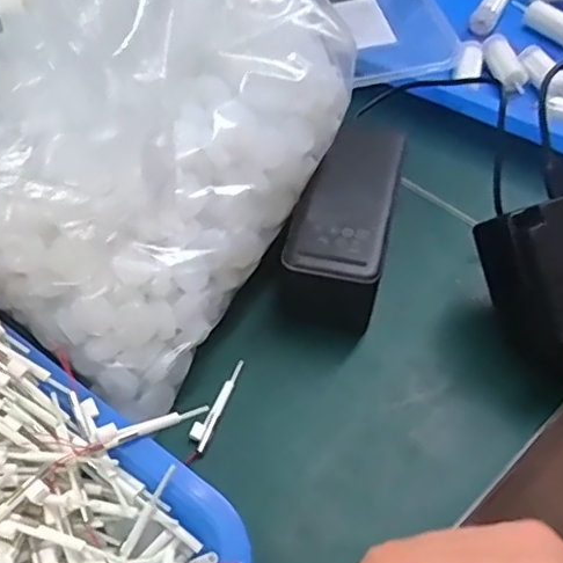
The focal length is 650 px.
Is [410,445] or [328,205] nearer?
[410,445]

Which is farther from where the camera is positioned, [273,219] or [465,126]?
[465,126]

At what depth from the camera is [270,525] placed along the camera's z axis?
0.313 metres

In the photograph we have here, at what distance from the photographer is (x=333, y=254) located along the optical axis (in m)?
0.356

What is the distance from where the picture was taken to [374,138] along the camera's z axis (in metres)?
0.421

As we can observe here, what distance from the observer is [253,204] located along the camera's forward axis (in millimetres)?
348

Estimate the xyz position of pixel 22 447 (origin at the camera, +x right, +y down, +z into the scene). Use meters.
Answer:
(-0.118, 0.076, 0.283)

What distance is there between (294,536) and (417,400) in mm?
100

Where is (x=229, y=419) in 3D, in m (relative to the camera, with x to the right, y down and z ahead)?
(-0.028, 0.075, 0.345)

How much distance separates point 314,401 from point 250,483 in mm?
58

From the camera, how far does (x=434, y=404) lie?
1.162 ft

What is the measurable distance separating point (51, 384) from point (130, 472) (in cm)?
5.7

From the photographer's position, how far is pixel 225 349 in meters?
0.364

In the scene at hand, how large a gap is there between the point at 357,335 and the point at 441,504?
10.4cm

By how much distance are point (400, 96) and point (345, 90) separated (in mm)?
141

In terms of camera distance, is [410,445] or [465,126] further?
[465,126]

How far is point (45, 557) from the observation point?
265 mm

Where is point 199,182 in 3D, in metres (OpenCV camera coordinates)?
(-0.043, -0.051, 0.339)

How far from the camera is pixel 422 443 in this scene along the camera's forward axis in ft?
1.117

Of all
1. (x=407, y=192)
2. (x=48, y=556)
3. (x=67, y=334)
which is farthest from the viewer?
(x=407, y=192)

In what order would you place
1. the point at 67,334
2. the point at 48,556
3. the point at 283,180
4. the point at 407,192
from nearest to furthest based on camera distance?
the point at 48,556
the point at 67,334
the point at 283,180
the point at 407,192

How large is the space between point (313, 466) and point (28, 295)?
170 mm

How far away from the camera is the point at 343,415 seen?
350 millimetres
